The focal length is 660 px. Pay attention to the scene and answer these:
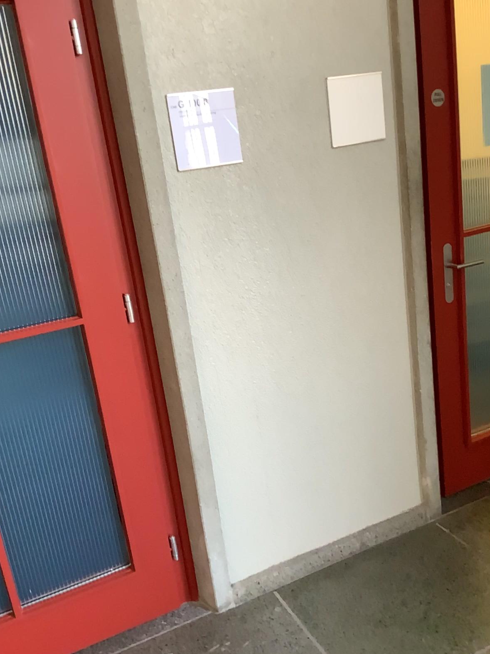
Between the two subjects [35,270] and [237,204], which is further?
[237,204]

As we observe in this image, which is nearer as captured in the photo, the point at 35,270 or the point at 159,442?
the point at 35,270

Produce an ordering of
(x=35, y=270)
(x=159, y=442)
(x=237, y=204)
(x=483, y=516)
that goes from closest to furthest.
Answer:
1. (x=35, y=270)
2. (x=237, y=204)
3. (x=159, y=442)
4. (x=483, y=516)

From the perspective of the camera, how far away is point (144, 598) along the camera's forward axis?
230cm

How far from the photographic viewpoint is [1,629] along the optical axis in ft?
6.87

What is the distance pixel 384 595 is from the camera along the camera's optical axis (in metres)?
2.27

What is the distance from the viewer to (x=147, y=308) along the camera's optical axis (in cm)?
207

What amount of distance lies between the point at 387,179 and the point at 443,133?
347 millimetres

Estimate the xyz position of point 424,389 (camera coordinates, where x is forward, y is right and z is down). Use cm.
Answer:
(255, 70, 24)

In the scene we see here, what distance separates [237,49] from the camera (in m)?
1.98

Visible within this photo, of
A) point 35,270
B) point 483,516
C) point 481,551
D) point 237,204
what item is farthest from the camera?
point 483,516

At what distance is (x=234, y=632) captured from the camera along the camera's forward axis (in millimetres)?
2209

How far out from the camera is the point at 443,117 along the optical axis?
2.43 metres

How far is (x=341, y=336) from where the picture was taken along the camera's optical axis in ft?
7.69

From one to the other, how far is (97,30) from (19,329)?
2.84 feet

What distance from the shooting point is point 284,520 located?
7.91ft

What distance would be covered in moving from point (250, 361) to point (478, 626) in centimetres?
110

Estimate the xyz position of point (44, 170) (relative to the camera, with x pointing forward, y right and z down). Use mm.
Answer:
(1889, -567, -442)

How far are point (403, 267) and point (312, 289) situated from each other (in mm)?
381

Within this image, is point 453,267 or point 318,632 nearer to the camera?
point 318,632

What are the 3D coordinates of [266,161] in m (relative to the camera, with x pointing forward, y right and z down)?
(2.09, 0.07, -0.52)

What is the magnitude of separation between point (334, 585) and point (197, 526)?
545 millimetres

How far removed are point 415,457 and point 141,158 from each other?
5.15 ft
